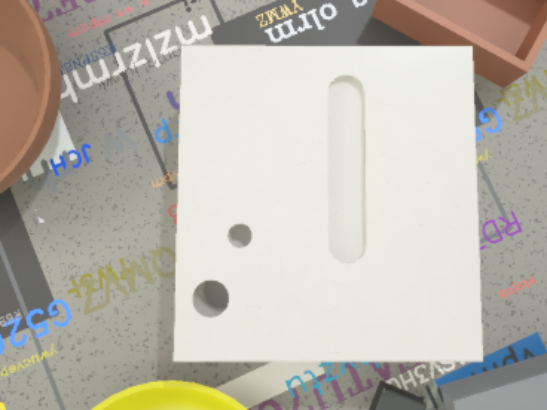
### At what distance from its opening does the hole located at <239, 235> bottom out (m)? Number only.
0.013

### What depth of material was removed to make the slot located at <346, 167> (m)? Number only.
0.004

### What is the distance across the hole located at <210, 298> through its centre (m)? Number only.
0.017

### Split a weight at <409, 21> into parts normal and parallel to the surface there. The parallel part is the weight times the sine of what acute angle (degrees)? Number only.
90

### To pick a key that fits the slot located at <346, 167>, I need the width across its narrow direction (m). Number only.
0.017

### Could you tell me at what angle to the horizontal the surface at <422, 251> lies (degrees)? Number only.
0

